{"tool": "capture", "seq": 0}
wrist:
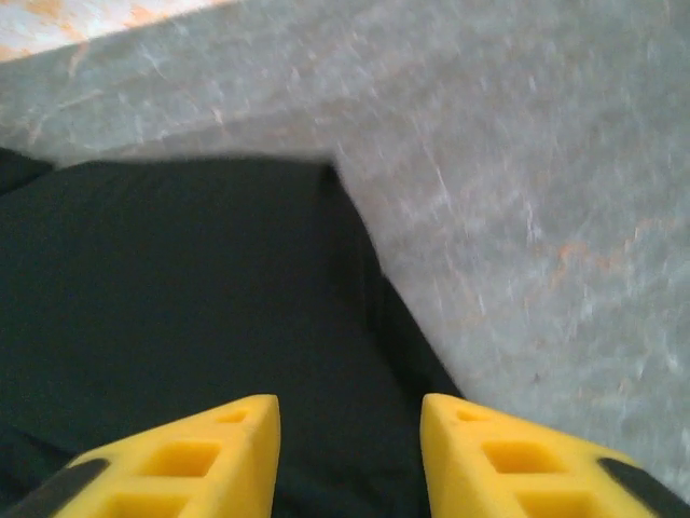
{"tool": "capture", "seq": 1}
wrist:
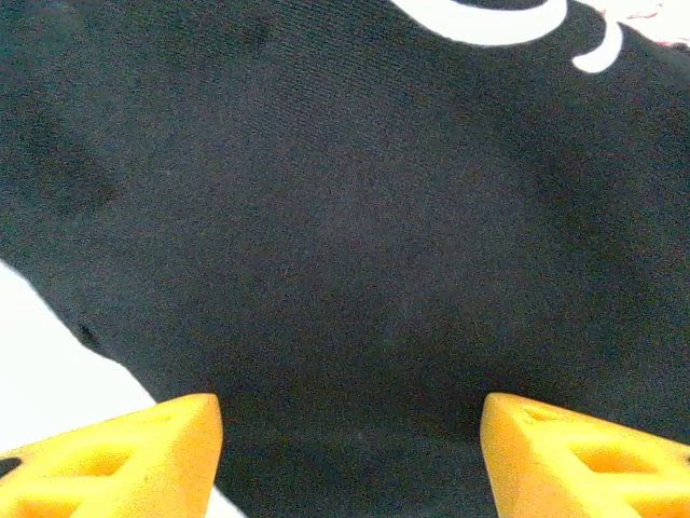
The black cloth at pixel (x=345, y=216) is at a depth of 90 mm.
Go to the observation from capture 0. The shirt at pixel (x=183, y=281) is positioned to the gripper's left.
